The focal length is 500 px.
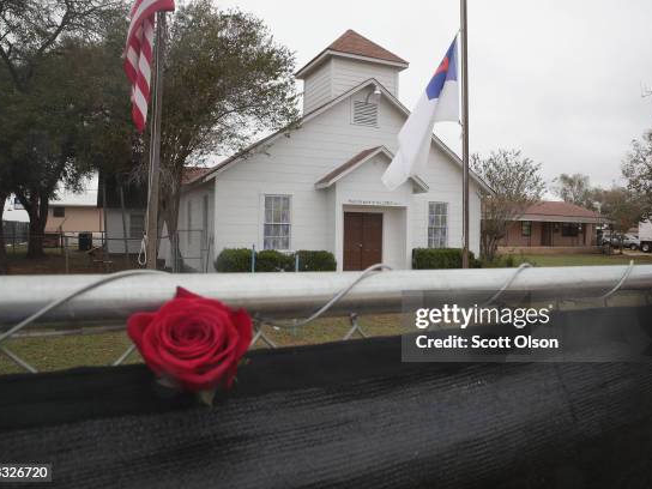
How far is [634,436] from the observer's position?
141 cm

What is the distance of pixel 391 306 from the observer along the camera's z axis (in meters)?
1.11

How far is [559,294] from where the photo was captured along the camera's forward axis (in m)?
1.34

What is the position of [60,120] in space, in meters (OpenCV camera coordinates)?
(-7.70, -3.60, 14.71)

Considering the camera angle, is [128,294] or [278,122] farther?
[278,122]

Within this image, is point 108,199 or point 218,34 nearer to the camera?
point 218,34

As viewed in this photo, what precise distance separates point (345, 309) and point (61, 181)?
26.8m

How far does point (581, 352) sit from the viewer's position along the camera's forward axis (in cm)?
139

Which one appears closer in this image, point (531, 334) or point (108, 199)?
point (531, 334)

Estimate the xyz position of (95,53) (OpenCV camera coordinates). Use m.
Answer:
(-6.85, -5.67, 15.04)

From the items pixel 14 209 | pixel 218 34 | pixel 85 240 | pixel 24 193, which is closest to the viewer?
pixel 218 34

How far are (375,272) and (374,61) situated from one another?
788 inches

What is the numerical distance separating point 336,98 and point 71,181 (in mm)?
14676

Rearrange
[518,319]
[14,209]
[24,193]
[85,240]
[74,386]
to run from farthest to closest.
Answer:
[14,209] > [85,240] > [24,193] > [518,319] > [74,386]

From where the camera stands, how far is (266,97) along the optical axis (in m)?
15.2

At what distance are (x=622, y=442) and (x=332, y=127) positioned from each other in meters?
16.2

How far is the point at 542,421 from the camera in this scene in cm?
123

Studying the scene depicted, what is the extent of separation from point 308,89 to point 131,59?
13988 millimetres

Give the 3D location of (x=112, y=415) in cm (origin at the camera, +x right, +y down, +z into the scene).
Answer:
(-34, 27, 81)

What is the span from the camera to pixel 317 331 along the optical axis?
22.9 ft

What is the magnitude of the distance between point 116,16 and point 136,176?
628 cm

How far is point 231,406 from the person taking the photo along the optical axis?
0.88 m

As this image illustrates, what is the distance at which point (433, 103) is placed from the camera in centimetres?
929
